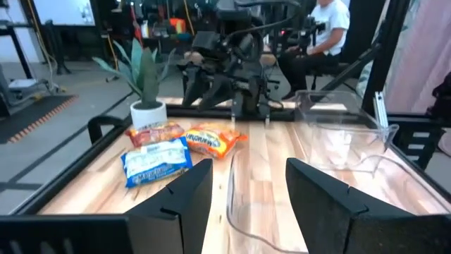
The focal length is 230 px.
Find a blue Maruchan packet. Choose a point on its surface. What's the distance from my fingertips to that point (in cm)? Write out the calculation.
Where the fingertips would meet: at (248, 168), depth ≈ 11.0 cm
Blue Maruchan packet: at (152, 163), depth ≈ 47.4 cm
Forward = object depth - fingertip depth = 47.4 - 11.0 = 36.4 cm
Right of the fingertips ≈ -16.6 cm
Down from the fingertips ≈ 5.2 cm
Straight-line distance = sqrt(forward^2 + right^2 + down^2) = sqrt(36.4^2 + (-16.6)^2 + 5.2^2) = 40.3 cm
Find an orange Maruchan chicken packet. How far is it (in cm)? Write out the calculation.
Position in the image: (212, 137)
Edge pixels: (186, 130), (234, 145)
Span in pixels = sqrt((234 - 186)^2 + (145 - 130)^2) = 50 px
Actual span ≈ 13.1 cm
Depth = focal length * actual span / span in pixels = 230 * 13.1 / 50 = 60.3 cm
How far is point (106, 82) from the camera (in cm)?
449.6
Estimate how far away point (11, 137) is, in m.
2.406
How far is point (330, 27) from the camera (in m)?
2.158
